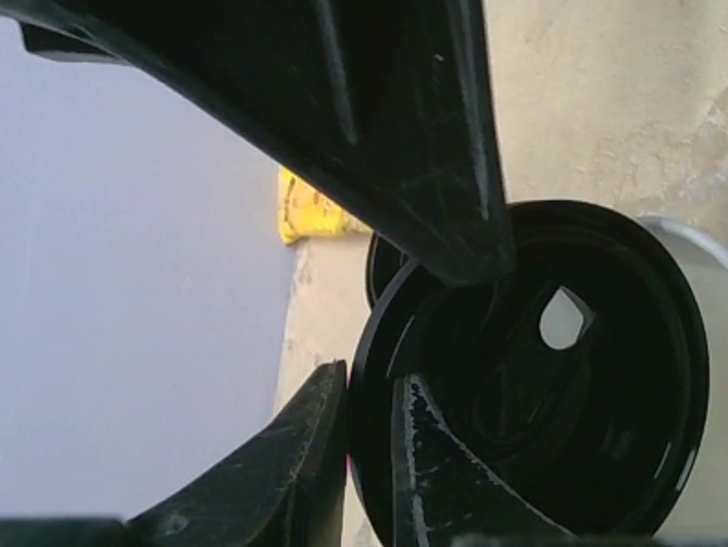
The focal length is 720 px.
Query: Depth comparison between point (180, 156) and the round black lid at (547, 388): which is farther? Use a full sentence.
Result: Of point (180, 156) and the round black lid at (547, 388), the more distant from the viewpoint is point (180, 156).
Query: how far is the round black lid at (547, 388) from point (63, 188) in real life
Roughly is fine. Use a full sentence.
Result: The Euclidean distance from point (63, 188) to the round black lid at (547, 388) measures 57 cm.
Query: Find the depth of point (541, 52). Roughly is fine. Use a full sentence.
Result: Looking through the camera, point (541, 52) is about 37 cm away.
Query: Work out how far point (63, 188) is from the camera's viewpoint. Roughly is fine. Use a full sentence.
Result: From where the picture was taken, point (63, 188) is about 64 cm away.
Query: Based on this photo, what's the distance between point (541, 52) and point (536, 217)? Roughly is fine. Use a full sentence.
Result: The direct distance between point (541, 52) and point (536, 217) works out to 24 cm.
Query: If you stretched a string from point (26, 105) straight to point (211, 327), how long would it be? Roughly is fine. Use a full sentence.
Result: The direct distance between point (26, 105) and point (211, 327) works out to 25 cm.
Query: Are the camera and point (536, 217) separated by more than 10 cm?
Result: Yes.
